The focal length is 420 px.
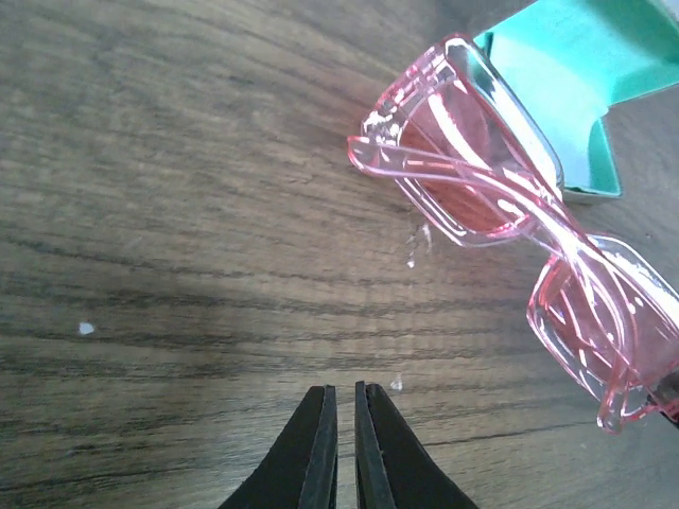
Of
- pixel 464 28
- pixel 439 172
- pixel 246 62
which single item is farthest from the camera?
pixel 464 28

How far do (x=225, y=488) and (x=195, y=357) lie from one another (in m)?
0.035

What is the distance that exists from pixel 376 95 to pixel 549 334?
0.387 ft

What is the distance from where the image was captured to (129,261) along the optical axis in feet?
0.351

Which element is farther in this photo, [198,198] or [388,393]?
[388,393]

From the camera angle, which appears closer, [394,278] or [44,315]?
[44,315]

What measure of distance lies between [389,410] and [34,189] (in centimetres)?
9.6

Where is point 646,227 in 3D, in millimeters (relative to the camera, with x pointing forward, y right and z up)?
(343, 253, 26)

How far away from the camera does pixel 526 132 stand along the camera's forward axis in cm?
12.3

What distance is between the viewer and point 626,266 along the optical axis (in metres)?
0.127

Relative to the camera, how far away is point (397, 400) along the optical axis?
0.149 meters

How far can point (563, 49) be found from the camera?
0.221 meters

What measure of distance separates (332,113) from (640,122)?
0.382 m

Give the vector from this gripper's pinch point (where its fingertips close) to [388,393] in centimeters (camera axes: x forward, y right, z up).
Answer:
(5.2, 1.5, -1.3)

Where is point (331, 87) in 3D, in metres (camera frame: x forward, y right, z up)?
(0.164, -0.005, 0.067)

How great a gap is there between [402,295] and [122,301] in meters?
0.097

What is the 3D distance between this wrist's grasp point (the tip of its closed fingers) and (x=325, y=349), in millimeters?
41

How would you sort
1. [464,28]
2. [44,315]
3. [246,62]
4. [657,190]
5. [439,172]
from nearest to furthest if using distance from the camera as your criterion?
[44,315], [439,172], [246,62], [464,28], [657,190]

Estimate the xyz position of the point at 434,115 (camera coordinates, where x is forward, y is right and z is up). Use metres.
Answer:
(0.121, 0.026, 0.042)

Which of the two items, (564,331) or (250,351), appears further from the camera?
(564,331)

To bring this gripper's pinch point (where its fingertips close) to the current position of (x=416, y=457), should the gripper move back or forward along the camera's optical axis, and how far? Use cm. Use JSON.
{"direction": "back", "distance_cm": 3.5}

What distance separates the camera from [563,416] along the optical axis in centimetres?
21.0

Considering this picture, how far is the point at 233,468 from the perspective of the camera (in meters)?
0.111

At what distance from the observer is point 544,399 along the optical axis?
0.203 metres

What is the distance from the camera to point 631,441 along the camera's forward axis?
246 mm

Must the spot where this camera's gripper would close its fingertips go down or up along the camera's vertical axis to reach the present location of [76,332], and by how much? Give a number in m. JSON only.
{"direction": "up", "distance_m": 0.017}

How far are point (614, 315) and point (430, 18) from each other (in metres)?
0.174
